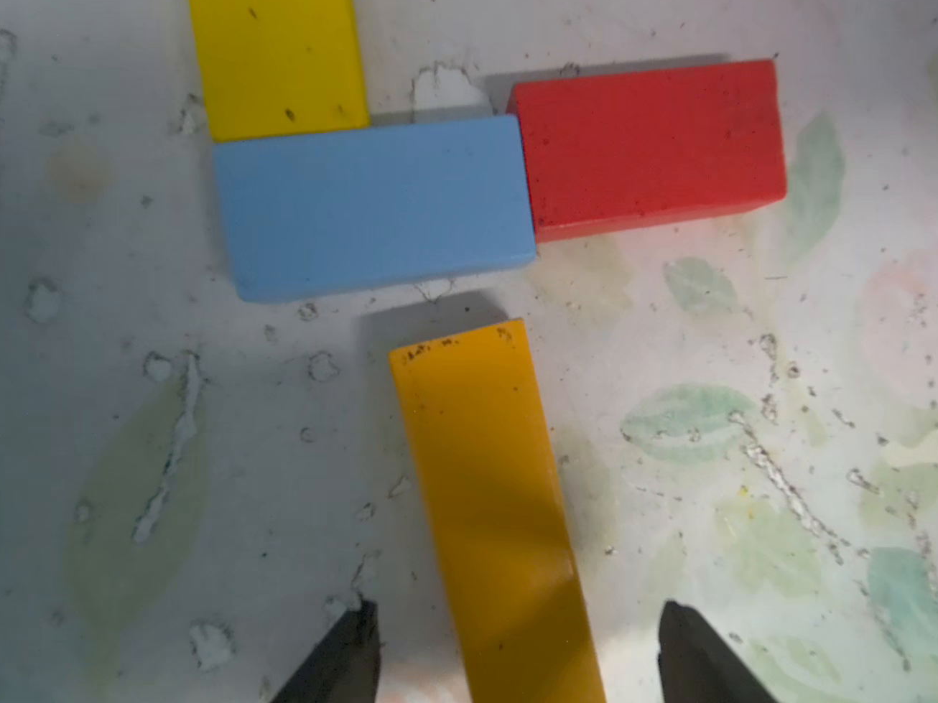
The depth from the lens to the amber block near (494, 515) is 9.5 centimeters.
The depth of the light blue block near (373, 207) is 9.4 centimeters.
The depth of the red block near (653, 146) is 10.2 centimeters.
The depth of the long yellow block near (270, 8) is 9.0 centimeters.
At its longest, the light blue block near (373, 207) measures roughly 5.9 centimeters.
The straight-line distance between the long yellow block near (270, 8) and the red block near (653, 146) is 7.8 centimeters.
